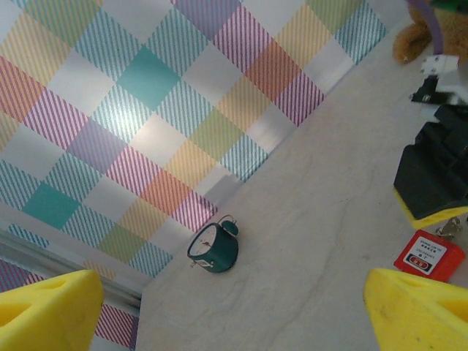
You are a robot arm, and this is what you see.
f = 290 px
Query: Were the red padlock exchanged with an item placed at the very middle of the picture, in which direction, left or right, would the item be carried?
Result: right
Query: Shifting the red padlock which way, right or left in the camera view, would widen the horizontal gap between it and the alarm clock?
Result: right
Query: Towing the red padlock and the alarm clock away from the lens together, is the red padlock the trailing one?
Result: yes
